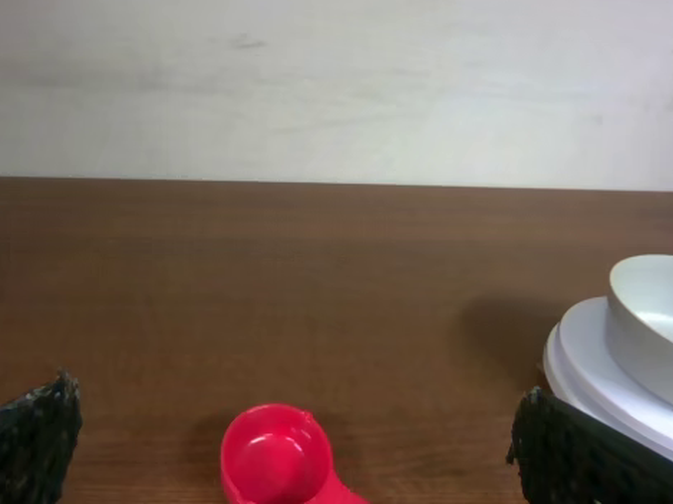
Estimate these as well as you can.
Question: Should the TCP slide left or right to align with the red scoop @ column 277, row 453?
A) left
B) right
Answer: A

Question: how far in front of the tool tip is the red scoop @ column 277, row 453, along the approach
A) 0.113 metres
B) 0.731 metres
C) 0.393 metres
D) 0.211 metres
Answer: A

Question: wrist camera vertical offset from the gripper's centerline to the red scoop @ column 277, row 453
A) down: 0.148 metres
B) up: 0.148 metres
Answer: A

